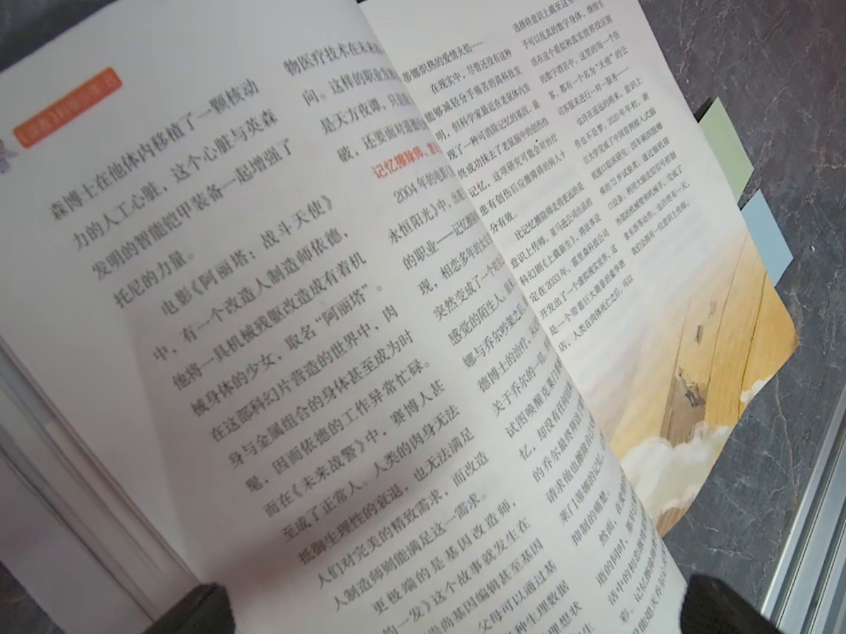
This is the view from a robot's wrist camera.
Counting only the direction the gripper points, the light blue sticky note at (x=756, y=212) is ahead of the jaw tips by 0.247 metres.
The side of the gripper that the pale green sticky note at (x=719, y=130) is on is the right.
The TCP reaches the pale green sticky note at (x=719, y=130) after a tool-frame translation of 0.162 metres right, 0.061 metres up and 0.252 metres forward.
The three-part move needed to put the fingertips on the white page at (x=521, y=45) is 0.030 metres right, 0.101 metres up and 0.195 metres forward.
